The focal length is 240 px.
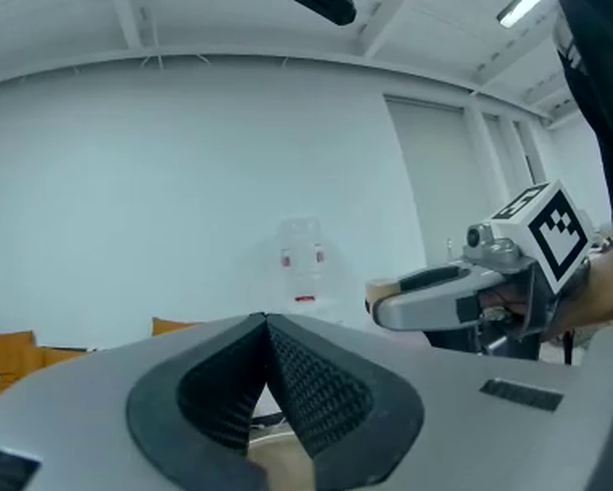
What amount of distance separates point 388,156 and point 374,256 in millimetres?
936

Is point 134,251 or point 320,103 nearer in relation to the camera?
point 134,251

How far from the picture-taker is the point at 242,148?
1663 mm

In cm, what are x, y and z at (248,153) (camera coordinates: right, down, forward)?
(-42.2, -68.0, 167.8)

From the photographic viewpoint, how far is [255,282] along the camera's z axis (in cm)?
164.2

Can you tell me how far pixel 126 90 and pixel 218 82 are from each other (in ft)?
2.538

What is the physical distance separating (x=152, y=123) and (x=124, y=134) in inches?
8.92

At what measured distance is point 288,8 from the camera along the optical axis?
1.407 m

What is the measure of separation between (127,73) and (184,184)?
116.5cm

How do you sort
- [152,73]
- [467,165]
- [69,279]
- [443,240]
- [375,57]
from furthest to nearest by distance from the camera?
[467,165] > [443,240] > [375,57] > [152,73] > [69,279]

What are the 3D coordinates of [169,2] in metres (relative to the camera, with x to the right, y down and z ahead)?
(-0.947, -1.766, 1.049)

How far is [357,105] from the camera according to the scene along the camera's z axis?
6.837 feet

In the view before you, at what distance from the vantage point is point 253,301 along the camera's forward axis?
1.630 meters

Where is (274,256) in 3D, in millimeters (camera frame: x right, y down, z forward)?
(-222, 82, 1701)

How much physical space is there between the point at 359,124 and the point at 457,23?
1632 mm

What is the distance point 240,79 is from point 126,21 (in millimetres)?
1016

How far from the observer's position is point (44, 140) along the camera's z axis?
1092 millimetres

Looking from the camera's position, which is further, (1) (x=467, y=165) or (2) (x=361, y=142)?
(1) (x=467, y=165)

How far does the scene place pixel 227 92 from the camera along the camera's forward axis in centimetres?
164.5

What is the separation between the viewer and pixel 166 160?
57.46 inches

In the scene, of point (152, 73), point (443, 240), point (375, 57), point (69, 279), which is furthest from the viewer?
point (443, 240)

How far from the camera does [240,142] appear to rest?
1662 mm
